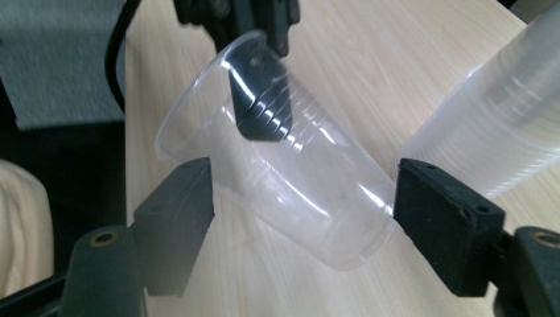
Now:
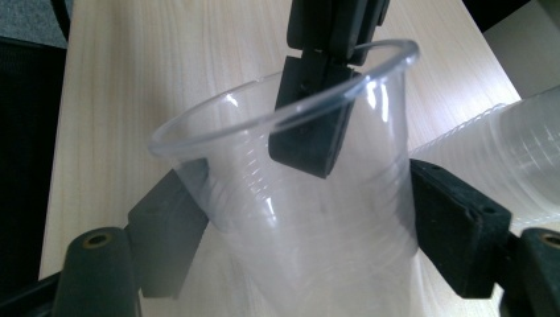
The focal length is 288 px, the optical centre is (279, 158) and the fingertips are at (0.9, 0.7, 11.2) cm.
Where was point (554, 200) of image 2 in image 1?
[550, 138]
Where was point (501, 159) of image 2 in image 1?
[486, 113]
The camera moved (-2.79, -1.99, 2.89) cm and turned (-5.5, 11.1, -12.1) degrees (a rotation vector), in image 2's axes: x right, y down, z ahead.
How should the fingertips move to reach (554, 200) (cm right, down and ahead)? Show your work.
Same point in image 1: (550, 138)
Lens distortion: small
With the camera's turn undone = (550, 138) rotated by (5.5, -11.1, 12.1) degrees = (462, 159)
Disparity in x = 462 - 554 = -92 px
Pixels from centre = 462 - 279 = 183 px
Depth = (focal length · move right - pixels from centre · move ahead) / disparity = (288 · (-2.79) - 183 · 2.89) / (-92) = (-803.52 - 528.87) / (-92) = -1332.39 / (-92) = 14.5 cm
Right of the camera = (x - centre x) · depth / focal length = (554 - 279) · 14.5 / 288 = 13.8 cm
Down from the camera = (y - centre y) · depth / focal length = (200 - 158) · 14.5 / 288 = 2.1 cm
Offset = (right, down, depth) - fingertips = (13.8, 2.1, 14.5) - (0.9, 0.7, 11.2) = (12.9, 1.4, 3.3) cm
Is that point where the fingertips would close? no
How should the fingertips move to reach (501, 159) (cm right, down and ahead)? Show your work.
Same point in image 1: (486, 113)
Lens distortion: small
With the camera's turn undone = (486, 113) rotated by (5.5, -11.1, 12.1) degrees = (420, 126)
Disparity in x = 420 - 501 = -81 px
Pixels from centre = 420 - 279 = 141 px
Depth = (focal length · move right - pixels from centre · move ahead) / disparity = (288 · (-2.79) - 141 · 2.89) / (-81) = (-803.52 - 407.49) / (-81) = -1211.01 / (-81) = 15.0 cm
Right of the camera = (x - centre x) · depth / focal length = (501 - 279) · 15.0 / 288 = 11.6 cm
Down from the camera = (y - centre y) · depth / focal length = (159 - 158) · 15.0 / 288 = 0.1 cm
Offset = (right, down, depth) - fingertips = (11.6, 0.1, 15.0) - (0.9, 0.7, 11.2) = (10.7, -0.6, 3.8) cm
Is that point where the fingertips would close? no
